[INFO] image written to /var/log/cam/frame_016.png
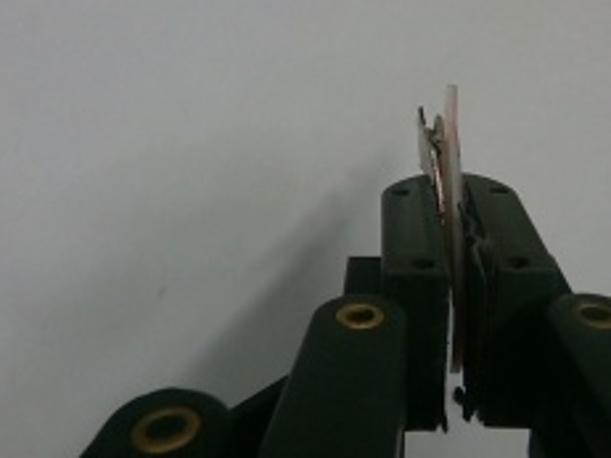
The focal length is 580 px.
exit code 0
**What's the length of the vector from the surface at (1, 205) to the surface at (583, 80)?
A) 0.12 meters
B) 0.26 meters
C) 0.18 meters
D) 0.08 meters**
C)

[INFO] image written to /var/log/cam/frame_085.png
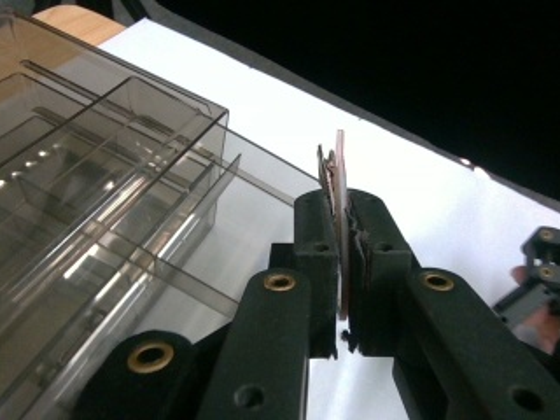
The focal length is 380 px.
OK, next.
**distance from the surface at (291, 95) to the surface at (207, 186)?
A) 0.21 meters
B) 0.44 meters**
A)

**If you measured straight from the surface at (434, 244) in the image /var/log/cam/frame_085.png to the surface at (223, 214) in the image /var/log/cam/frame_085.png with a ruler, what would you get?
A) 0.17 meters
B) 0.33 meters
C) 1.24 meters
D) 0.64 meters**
A)

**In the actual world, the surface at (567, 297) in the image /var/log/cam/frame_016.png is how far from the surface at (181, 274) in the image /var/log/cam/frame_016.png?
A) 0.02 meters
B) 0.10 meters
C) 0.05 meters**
B)

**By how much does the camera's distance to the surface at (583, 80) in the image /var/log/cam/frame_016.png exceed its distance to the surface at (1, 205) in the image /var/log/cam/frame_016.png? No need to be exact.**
0.03 meters

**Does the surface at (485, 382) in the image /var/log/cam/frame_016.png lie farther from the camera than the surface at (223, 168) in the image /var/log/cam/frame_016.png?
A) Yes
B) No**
B)

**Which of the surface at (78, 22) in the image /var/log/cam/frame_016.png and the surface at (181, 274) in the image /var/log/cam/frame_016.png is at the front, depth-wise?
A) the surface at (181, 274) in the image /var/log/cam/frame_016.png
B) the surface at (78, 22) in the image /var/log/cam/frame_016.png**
A)

